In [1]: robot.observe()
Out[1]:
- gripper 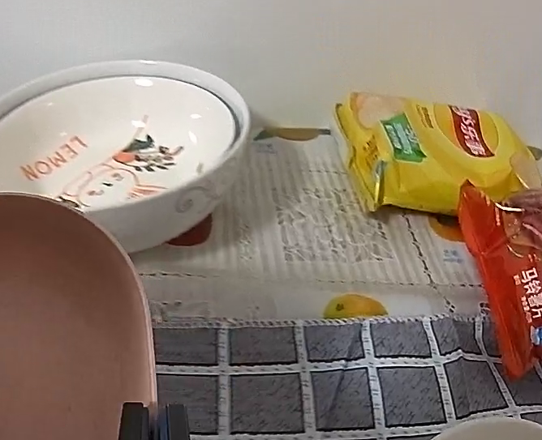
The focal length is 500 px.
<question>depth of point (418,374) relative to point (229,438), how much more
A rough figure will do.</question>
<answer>Approximately 35mm</answer>
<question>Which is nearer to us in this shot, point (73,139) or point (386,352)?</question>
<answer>Point (386,352)</answer>
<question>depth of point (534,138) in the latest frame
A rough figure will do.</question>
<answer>Approximately 499mm</answer>
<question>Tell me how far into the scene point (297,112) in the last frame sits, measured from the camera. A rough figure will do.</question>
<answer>Approximately 447mm</answer>
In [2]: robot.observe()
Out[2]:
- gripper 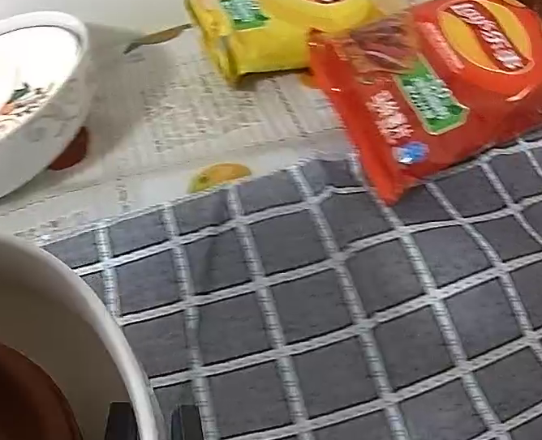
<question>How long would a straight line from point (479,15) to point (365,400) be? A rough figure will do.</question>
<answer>Approximately 251mm</answer>
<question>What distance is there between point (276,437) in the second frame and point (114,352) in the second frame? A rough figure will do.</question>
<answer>Approximately 146mm</answer>
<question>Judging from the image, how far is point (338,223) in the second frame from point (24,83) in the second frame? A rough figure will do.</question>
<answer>Approximately 290mm</answer>
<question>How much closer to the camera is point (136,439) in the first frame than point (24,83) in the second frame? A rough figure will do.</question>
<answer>288mm</answer>
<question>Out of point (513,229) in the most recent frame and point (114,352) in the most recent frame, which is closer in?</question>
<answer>Point (114,352) in the most recent frame</answer>
